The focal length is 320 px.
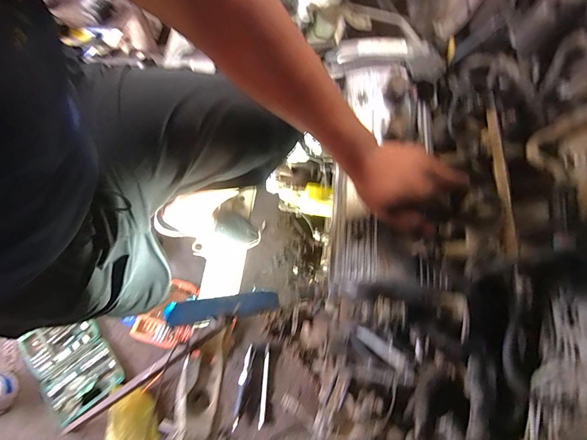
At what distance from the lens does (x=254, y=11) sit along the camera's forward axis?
1.010 ft

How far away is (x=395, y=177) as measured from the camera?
1.279 feet

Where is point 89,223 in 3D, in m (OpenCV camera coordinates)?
(-0.321, 0.005, 0.506)

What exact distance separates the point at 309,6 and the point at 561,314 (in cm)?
69.3

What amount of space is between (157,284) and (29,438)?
3.143 ft

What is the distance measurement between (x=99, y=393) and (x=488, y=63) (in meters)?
1.588

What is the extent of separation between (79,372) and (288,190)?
3.652ft

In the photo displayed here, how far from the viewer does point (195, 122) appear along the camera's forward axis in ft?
1.495

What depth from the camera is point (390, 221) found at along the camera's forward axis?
1.347ft

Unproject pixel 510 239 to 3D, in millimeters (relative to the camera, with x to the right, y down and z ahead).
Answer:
(306, 27, 453)

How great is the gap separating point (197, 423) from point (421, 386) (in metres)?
0.553

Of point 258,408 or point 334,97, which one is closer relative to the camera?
point 334,97

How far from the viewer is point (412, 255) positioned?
0.430m

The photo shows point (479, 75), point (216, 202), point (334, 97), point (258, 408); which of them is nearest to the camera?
point (334, 97)

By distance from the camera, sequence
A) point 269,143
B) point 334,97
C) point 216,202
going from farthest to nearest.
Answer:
1. point 216,202
2. point 269,143
3. point 334,97

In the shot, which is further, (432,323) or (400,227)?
(432,323)

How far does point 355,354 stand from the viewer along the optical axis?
20.39 inches

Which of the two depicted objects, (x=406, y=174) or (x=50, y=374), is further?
(x=50, y=374)

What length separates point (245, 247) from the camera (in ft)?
3.099

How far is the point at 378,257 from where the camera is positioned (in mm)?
453

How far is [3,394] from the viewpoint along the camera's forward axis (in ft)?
3.918

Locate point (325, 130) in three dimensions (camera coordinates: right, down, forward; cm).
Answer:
(3.9, -11.0, 39.1)

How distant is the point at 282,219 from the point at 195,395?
860 millimetres
